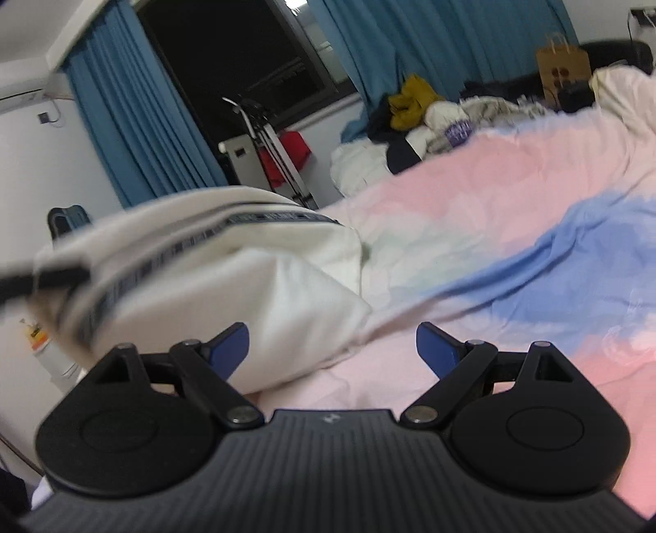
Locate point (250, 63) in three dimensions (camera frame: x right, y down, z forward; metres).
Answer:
(-0.516, -1.212, 1.578)

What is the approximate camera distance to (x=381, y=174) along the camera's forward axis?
1114 mm

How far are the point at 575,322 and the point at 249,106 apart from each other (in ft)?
4.619

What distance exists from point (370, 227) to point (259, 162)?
0.946 metres

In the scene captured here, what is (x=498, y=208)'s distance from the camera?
0.378 meters

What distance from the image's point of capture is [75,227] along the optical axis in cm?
142.7

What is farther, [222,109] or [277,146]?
[222,109]

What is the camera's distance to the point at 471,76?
1287 millimetres

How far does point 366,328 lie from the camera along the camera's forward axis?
11.71 inches

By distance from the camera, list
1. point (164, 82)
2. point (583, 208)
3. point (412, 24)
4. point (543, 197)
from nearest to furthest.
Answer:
point (583, 208)
point (543, 197)
point (412, 24)
point (164, 82)

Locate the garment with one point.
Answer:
(212, 278)

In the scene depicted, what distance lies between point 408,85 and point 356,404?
134.8 cm

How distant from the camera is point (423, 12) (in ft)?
3.732

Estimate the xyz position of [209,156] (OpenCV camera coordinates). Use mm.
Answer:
(-781, -640, 1744)

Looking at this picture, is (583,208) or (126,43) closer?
(583,208)

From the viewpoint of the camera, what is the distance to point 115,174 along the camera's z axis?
181.2 centimetres

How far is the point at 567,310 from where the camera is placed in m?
0.209

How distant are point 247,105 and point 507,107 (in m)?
1.121
